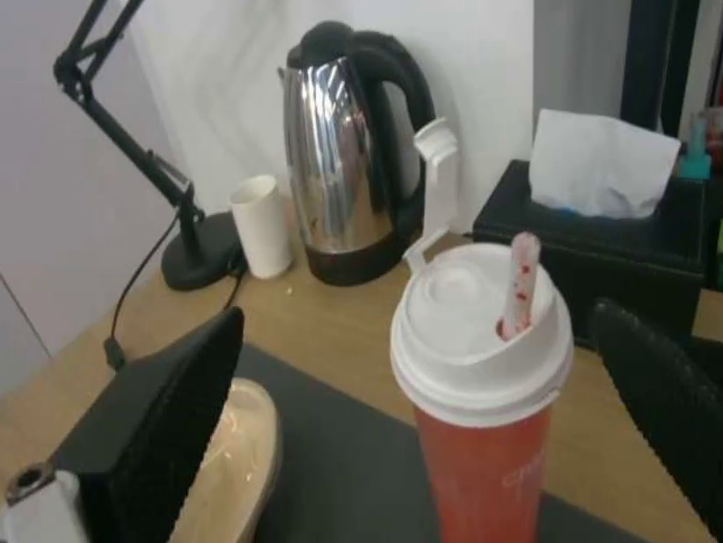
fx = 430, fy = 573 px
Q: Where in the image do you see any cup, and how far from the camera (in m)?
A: [484, 420], 0.183m
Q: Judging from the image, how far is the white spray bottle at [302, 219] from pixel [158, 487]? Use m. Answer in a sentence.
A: The camera can't see the white spray bottle from here.
